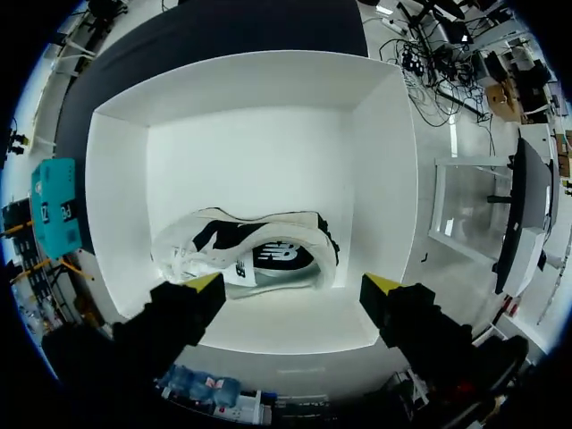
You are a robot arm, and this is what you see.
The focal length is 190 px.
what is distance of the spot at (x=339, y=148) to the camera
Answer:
Its depth is about 26.3 cm.
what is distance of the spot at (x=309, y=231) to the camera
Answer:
Its depth is about 22.4 cm.
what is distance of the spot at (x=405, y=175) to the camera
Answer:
Its depth is about 14.3 cm.
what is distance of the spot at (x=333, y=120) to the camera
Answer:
Its depth is about 25.6 cm.
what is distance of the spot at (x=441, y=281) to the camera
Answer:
Its depth is about 117.1 cm.
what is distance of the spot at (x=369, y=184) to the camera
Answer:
Its depth is about 22.0 cm.
